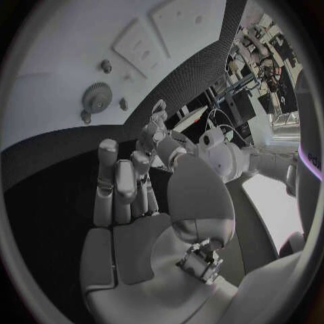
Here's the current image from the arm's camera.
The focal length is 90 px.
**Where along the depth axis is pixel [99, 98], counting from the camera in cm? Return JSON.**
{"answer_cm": 12.7}

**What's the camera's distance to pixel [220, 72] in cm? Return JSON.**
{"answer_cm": 34.8}

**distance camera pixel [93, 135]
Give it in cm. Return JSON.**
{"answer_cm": 23.0}

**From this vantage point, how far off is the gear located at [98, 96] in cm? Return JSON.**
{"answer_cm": 12.3}

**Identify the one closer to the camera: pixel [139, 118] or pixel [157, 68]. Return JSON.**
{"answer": "pixel [157, 68]"}

